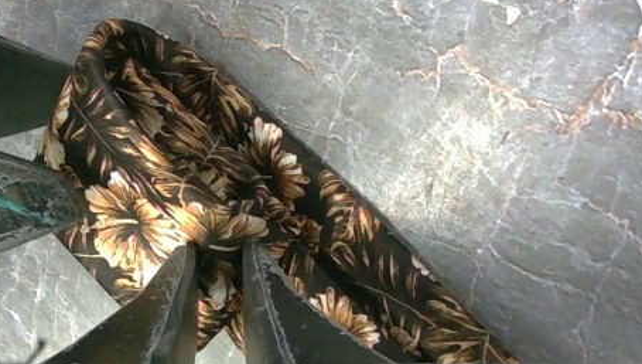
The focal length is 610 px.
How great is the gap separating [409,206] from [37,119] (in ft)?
0.416

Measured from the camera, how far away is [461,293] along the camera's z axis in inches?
5.64

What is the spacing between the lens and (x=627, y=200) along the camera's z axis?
0.416ft

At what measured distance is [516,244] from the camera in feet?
0.450

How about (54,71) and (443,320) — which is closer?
(443,320)

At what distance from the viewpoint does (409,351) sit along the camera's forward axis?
142 mm

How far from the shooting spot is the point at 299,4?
0.161 metres

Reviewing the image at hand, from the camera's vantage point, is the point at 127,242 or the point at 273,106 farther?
the point at 273,106

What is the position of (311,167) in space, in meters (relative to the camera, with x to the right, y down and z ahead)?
(-0.003, -0.004, 0.156)

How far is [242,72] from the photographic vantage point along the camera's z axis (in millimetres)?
171

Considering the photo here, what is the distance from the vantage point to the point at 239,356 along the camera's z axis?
17.6 cm

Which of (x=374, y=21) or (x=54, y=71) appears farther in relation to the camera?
(x=54, y=71)

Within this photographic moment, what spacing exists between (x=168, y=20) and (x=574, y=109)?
0.116 m

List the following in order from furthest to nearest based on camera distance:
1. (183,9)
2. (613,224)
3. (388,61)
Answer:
(183,9)
(388,61)
(613,224)

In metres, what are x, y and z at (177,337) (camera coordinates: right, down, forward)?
(-0.022, 0.024, 0.091)

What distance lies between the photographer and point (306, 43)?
0.160 meters

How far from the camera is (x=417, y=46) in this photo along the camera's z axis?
146mm

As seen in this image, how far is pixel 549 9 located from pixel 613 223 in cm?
4.4

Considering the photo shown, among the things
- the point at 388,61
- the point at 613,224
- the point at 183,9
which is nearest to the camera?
the point at 613,224

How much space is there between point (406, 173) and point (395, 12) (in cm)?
3.8

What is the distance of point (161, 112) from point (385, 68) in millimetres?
56

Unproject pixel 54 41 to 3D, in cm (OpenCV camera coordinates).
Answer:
(-9.8, -5.2, 21.3)

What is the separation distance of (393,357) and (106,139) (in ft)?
0.270
